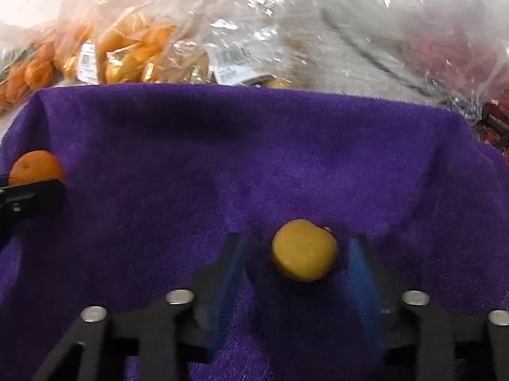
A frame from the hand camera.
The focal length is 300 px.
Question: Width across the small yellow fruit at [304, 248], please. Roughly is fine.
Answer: 0.03 m

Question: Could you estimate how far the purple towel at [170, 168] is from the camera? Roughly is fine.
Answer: 0.17 m

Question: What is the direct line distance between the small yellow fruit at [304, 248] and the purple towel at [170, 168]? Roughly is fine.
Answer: 0.10 m

